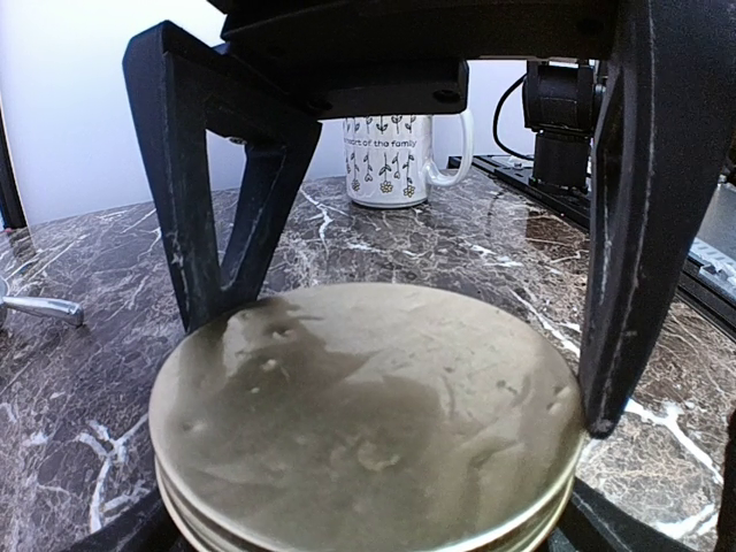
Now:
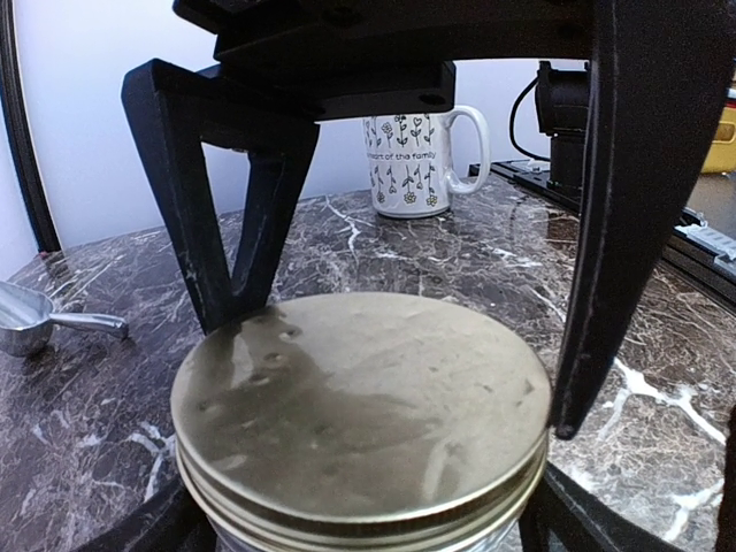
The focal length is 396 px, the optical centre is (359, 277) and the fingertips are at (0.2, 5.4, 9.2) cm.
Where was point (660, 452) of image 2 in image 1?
[646, 476]
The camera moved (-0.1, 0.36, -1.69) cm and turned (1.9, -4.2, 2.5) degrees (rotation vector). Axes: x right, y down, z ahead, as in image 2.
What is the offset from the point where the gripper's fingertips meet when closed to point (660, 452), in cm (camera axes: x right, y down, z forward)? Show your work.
In image 1: (646, 476)
Lens distortion: large, but it mostly cancels out here
Without the rotation = (646, 476) rotated by (-1.9, 4.2, -2.5) degrees = (708, 491)
Disparity in x = 708 - 660 = 48 px
Pixels from centre = 708 - 359 = 349 px
Depth = (focal length * move right - pixels from centre * move ahead) / disparity = (396 * (-0.1) - 349 * (-1.69)) / 48 = (-39.6 - (-589.81)) / 48 = 550.21 / 48 = 11.5 cm
Right of the camera ~ 12.0 cm
Down from the camera ~ 7.0 cm
Offset = (right, down, depth) - fingertips = (12.0, 7.0, 11.5) - (0.2, 5.4, 9.2) = (11.8, 1.6, 2.3) cm
Between the fingers? no
